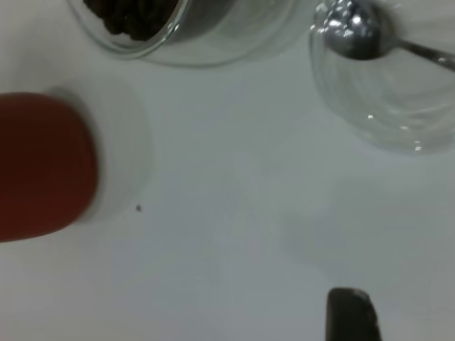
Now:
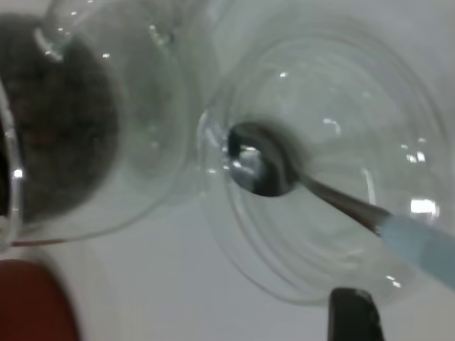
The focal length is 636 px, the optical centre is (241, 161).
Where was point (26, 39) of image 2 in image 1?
out of view
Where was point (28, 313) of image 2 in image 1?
[64, 142]
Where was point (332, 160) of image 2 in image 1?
[426, 36]
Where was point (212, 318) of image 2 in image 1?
[262, 161]
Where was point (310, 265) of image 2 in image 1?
[378, 121]
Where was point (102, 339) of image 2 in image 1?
[126, 177]
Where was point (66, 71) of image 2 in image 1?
out of view
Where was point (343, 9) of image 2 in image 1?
out of view
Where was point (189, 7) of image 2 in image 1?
out of view
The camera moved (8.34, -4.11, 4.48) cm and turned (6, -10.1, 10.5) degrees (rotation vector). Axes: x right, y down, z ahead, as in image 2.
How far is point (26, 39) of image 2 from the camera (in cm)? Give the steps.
In image 1: out of view, so can't triangulate
Depth by eye ~ 21.2 cm
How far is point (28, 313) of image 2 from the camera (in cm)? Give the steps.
In image 1: (64, 142)
Lens distortion: small
Without the rotation = (64, 142) rotated by (-6, 10.1, -10.5) degrees = (185, 230)
Disparity in x = 185 - 28 = 157 px
Pixels from centre = 185 - 241 = -56 px
Depth = (focal length * move right - pixels from centre * move ahead) / disparity = (636 * 8.34 - (-56) * 4.48) / 157 = (5304.24 - (-250.88)) / 157 = 5555.12 / 157 = 35.4 cm
